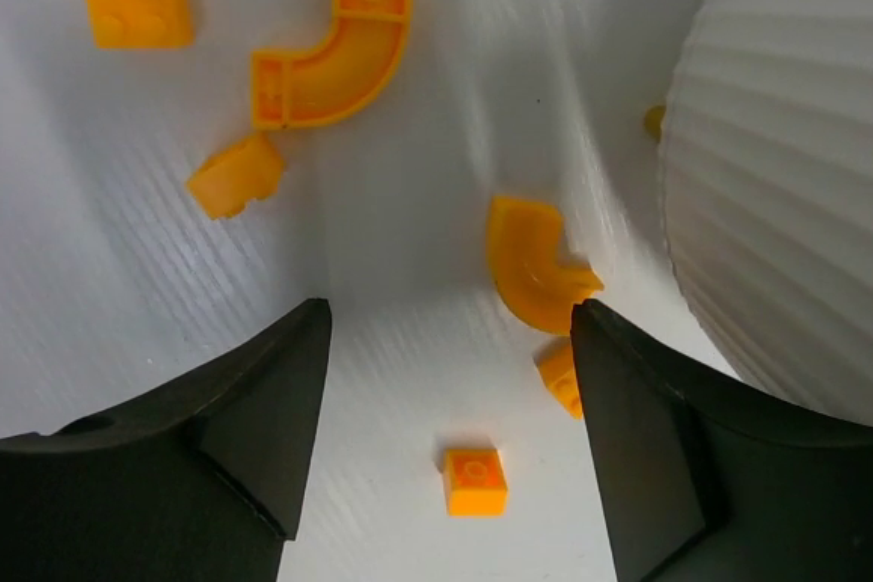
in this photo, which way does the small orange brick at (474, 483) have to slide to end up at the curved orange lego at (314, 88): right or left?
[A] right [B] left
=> [B] left
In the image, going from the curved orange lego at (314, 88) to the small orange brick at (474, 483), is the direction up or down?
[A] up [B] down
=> [B] down
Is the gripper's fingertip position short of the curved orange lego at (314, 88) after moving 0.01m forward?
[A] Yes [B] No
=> [A] Yes
